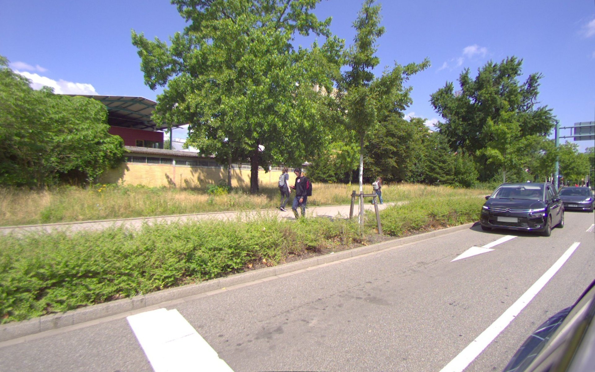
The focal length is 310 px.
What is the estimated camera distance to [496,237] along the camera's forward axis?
8650 millimetres

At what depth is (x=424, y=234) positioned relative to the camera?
8.60 m

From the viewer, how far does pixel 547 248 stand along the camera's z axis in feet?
23.6

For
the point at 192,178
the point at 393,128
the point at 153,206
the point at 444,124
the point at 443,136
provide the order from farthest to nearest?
the point at 444,124
the point at 443,136
the point at 393,128
the point at 192,178
the point at 153,206

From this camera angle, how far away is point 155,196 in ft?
40.4

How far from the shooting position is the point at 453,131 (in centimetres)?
4491

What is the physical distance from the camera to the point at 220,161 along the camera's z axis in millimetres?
19762

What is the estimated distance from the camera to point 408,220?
346 inches

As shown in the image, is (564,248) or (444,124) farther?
(444,124)

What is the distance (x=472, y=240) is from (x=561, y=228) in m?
5.21

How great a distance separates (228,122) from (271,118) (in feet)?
6.33

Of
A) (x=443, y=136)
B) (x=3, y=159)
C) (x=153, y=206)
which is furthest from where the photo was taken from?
(x=443, y=136)

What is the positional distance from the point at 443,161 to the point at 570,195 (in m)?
20.6

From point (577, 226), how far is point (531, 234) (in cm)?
385

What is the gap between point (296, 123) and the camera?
43.2ft

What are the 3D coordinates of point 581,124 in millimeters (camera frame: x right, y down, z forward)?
(28519, -5517, 30478)

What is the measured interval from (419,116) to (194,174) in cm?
3637

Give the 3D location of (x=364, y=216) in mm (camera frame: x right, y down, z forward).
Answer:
(2140, 979, 9305)

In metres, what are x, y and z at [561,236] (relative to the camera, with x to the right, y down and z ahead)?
(7.79, 1.51, 8.96)

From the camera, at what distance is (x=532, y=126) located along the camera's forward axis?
41.8 m

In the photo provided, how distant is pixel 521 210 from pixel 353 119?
239 inches

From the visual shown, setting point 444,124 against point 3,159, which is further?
point 444,124

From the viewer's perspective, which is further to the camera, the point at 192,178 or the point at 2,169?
the point at 192,178
